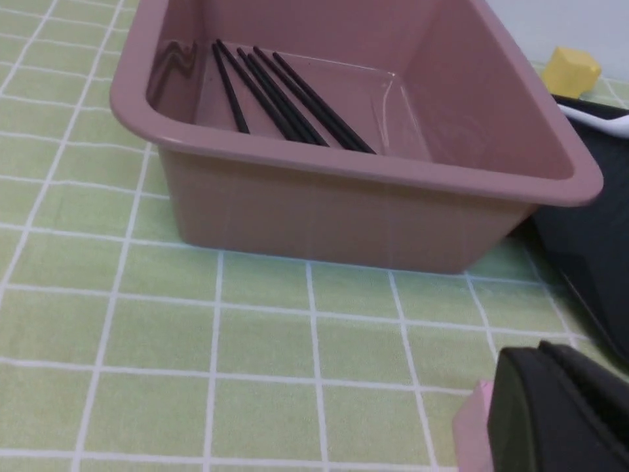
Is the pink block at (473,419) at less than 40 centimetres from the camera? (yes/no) Yes.
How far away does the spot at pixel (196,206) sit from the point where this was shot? 27.9 centimetres.
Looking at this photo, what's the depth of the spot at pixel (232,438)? 23.8 centimetres.
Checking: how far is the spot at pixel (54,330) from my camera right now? 25.6 centimetres.
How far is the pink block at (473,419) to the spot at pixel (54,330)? 18.2 centimetres.
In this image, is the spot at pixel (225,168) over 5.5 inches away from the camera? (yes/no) Yes.
